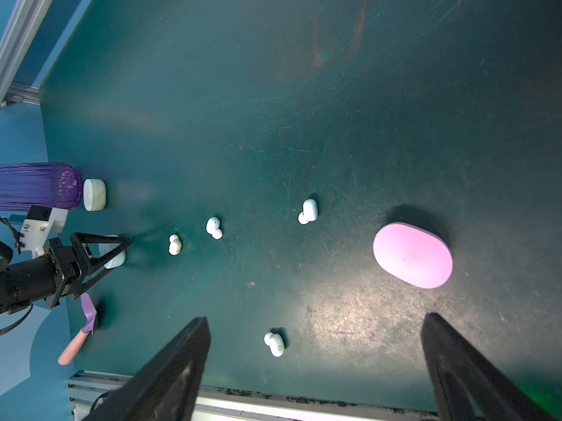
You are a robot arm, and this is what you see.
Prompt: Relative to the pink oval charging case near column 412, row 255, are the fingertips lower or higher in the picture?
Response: Lower.

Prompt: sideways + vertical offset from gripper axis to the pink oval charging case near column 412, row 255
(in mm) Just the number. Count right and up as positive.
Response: (76, -31)

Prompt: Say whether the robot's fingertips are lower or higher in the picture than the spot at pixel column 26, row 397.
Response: Higher.

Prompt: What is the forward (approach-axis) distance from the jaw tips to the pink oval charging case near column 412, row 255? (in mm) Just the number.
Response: 83

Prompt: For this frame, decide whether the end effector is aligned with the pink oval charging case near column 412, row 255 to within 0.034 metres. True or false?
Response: False.

